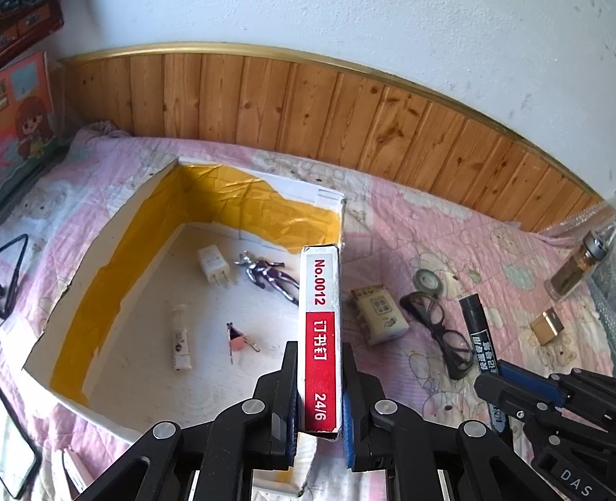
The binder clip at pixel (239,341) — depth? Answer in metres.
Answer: 0.299 metres from the camera.
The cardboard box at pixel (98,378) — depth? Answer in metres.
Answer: 0.237 metres from the camera.
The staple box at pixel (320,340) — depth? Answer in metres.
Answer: 0.093 metres from the camera.
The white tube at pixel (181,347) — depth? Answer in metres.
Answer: 0.283 metres from the camera.
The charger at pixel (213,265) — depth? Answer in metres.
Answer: 0.353 metres from the camera.
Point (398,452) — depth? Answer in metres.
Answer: 0.056 metres from the camera.
